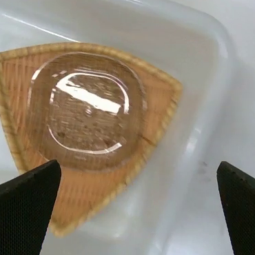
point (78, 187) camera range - 13 inches.
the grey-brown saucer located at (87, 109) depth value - 14 inches.
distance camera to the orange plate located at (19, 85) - 14 inches.
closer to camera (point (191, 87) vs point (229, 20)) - Point (191, 87).
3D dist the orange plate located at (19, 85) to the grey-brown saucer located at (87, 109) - 4 inches.
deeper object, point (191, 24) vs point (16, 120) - Point (16, 120).
